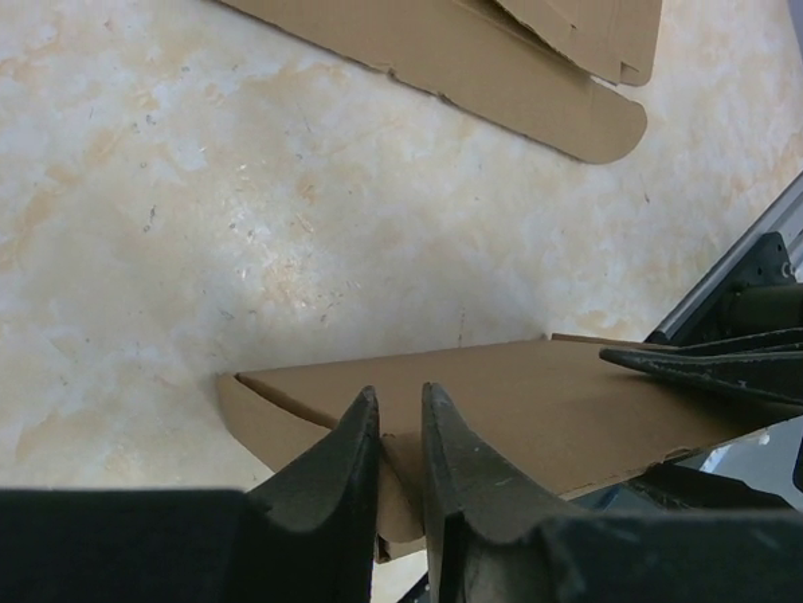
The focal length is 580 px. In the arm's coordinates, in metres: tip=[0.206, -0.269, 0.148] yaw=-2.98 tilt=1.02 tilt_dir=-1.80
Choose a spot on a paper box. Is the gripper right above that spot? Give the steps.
Paper box: pixel (523, 396)
Where the gripper would land: (275, 378)
Error right in the picture ≈ 0.065 m
Error up in the picture ≈ -0.005 m
Picture right, in the arm's axes = (cos(yaw), sin(yaw)) = (cos(-2.98), sin(-2.98)) = (-0.987, -0.161)
Picture up, in the arm's axes = (-sin(yaw), cos(yaw)) = (0.161, -0.987)
Move = error right × picture right + error up × picture up = 0.065 × (-0.987, -0.161) + (-0.005) × (0.161, -0.987) = (-0.065, -0.006) m
New position = tip + move = (0.206, -0.269) + (-0.065, -0.006) = (0.141, -0.275) m
Distance to move = √((-0.065)² + (-0.006)²) = 0.065 m
Lined up (within 0.02 m)? 0.065 ≥ 0.02, so no
